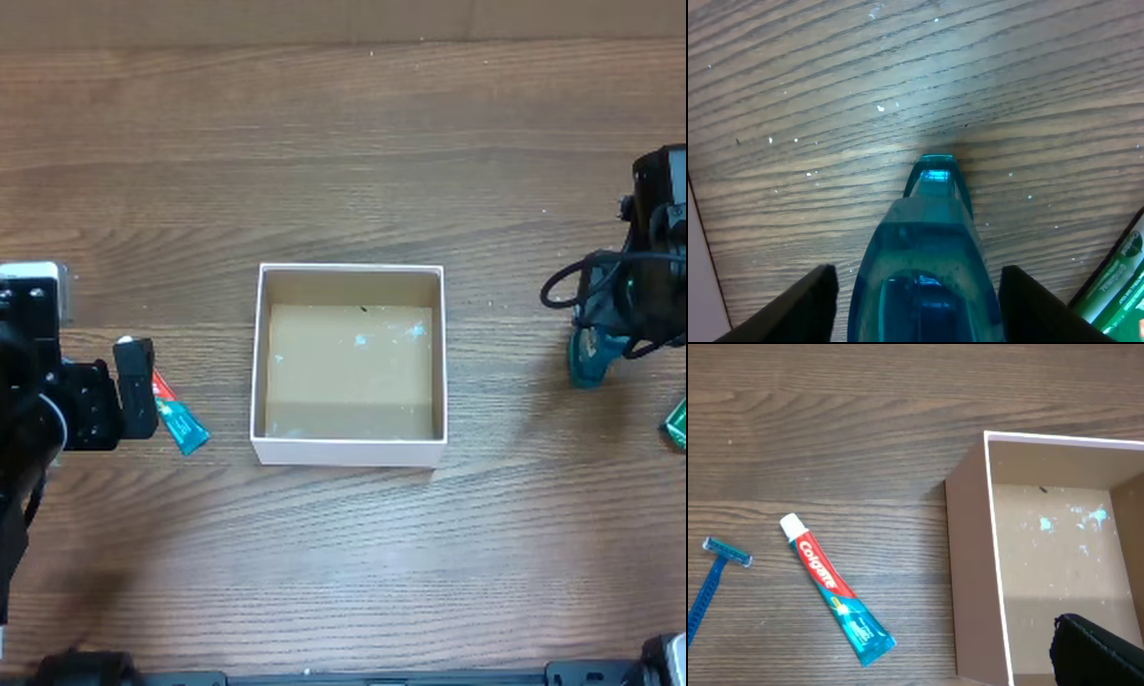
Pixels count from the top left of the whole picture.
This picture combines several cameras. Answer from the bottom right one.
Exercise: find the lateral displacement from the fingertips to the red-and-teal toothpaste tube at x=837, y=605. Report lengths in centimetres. Something like 2.3 cm left.
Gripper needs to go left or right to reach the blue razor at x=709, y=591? It's left for the blue razor at x=709, y=591.
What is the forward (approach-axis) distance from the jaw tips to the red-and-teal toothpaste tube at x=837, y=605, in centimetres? 18.0 cm from the fingertips.
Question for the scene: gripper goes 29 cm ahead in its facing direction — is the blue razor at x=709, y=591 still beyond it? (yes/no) No.
